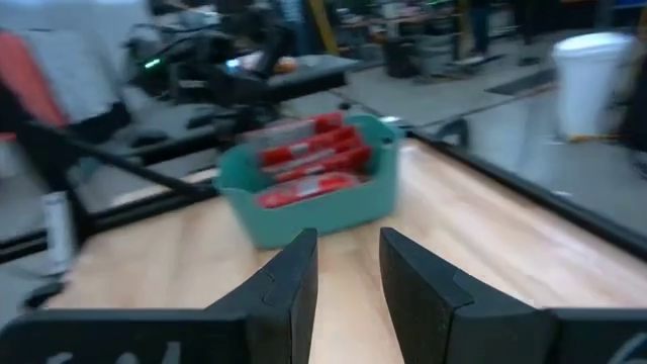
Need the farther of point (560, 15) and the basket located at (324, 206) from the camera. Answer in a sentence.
In this photo, of point (560, 15) and the basket located at (324, 206), the more distant one is point (560, 15).
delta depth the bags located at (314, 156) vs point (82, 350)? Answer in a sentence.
In this image, the bags located at (314, 156) are behind point (82, 350) by roughly 19.4 inches.
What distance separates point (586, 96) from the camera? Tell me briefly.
The photo places point (586, 96) at a depth of 81.5 inches.
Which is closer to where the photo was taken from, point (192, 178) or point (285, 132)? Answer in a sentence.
Measured from the camera, the closer of point (192, 178) and point (285, 132) is point (285, 132).
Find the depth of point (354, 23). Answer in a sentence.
From the viewpoint of this photo, point (354, 23) is 189.4 inches away.
